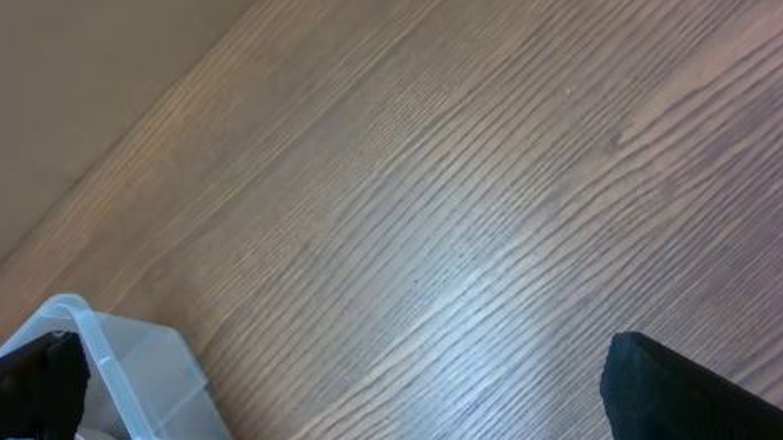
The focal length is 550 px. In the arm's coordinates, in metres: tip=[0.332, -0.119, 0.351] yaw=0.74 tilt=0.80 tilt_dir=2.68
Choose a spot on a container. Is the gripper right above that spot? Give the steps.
Container: at (148, 407)
Spot straight below the gripper: (501, 343)
Gap right in the image ≈ -0.233 m
Gap up in the image ≈ -0.045 m
Image right, in the arm's axes = (cos(yaw), sin(yaw)) = (cos(0.74), sin(0.74)) = (0.738, 0.674)
Image up, in the arm's axes = (-sin(yaw), cos(yaw)) = (-0.674, 0.738)
Move = gap right × image right + gap up × image up = -0.233 × (0.738, 0.674) + (-0.045) × (-0.674, 0.738) = (-0.142, -0.190) m
Target = tip + move = (0.332, -0.119) + (-0.142, -0.190) = (0.190, -0.309) m
Distance to move = √((-0.142)² + (-0.190)²) = 0.237 m
Lined up (within 0.02 m)? 0.237 ≥ 0.02, so no
